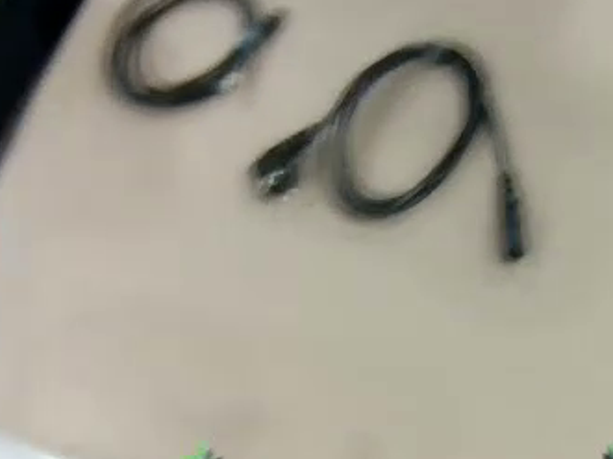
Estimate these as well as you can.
How far is the spot at (387, 184) from the spot at (358, 104)? Answer in a sentence. The real-world distance between the spot at (387, 184) and the spot at (358, 104) is approximately 0.069 meters.
Is the spot at (373, 400) more in the foreground than the spot at (236, 189)? (Y/N) Y.
Can you tell how far the spot at (336, 182) is from the camera? Answer in a sentence. The spot at (336, 182) is at a depth of 0.495 meters.
Straight-line distance, the spot at (336, 182) to the spot at (236, 189)? Answer in a sentence. The 3D distance between the spot at (336, 182) and the spot at (236, 189) comes to 0.084 meters.
Find the distance between the spot at (387, 184) and the camera. Answer in a sentence. Seen from the camera, the spot at (387, 184) lies at a depth of 0.495 meters.
Report the depth value at the spot at (382, 173). Answer in a sentence. Relative to the camera, the spot at (382, 173) sits at a depth of 0.500 meters.
